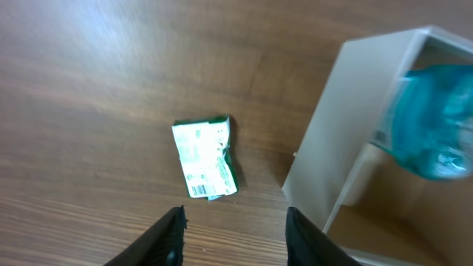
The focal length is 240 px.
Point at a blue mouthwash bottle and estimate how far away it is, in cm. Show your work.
Position in the image: (424, 132)
Endpoints: (422, 70), (422, 176)
Apparent span = 176 − 70 = 106 px
Actual span ≈ 7.2 cm
Distance from the camera = focal length × actual span / apparent span = 240 × 7.2 / 106 = 16.3 cm
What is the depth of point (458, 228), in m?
0.261
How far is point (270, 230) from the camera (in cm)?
31.7
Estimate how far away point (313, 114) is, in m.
0.275
